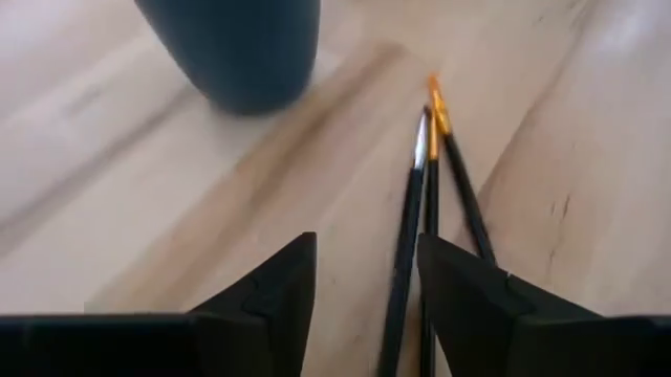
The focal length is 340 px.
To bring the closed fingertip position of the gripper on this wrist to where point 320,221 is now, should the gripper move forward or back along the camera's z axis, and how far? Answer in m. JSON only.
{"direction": "forward", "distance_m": 0.026}

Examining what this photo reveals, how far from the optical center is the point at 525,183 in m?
0.14

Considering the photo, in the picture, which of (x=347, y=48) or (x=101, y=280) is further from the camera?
(x=347, y=48)

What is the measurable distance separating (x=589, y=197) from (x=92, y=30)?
273 millimetres

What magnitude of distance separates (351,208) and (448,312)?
0.06 m

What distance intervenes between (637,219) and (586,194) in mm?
20

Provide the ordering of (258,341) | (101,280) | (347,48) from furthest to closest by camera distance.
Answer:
1. (347,48)
2. (101,280)
3. (258,341)

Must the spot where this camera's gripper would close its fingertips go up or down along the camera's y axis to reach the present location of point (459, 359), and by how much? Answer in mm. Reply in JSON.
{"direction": "down", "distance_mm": 20}

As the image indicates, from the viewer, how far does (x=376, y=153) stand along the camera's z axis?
15.1 cm

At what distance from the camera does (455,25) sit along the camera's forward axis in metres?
0.19

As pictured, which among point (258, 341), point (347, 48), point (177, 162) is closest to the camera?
point (258, 341)

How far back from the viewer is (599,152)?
0.489 feet

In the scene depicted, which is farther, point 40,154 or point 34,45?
point 34,45

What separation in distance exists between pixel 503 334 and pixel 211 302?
0.05m

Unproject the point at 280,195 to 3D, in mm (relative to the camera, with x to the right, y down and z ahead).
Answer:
(-24, 2, 141)

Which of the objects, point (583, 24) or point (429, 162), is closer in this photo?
point (429, 162)

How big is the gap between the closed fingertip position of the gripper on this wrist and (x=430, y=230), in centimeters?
3.3

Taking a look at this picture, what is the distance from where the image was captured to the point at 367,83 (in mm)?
173

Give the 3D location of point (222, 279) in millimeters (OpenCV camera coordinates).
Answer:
(-42, 32, 124)

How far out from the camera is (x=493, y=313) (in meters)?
0.06

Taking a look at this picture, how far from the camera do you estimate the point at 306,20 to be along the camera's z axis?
13.6 cm

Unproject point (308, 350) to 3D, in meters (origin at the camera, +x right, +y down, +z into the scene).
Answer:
(-0.010, 0.053, 0.112)

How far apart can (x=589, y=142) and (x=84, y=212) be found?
221 millimetres

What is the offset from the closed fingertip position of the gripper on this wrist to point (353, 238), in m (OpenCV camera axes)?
(-0.004, -0.001, 0.022)

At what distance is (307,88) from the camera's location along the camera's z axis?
17.1cm

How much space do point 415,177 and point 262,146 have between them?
2.73 inches

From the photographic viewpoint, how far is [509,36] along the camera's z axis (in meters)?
0.19
